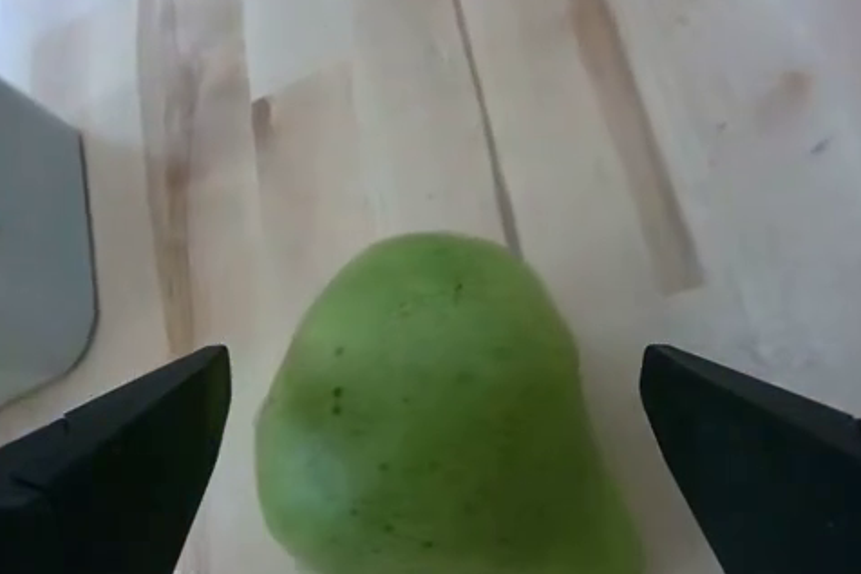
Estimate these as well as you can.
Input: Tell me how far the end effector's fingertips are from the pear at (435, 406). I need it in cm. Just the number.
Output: 0.8
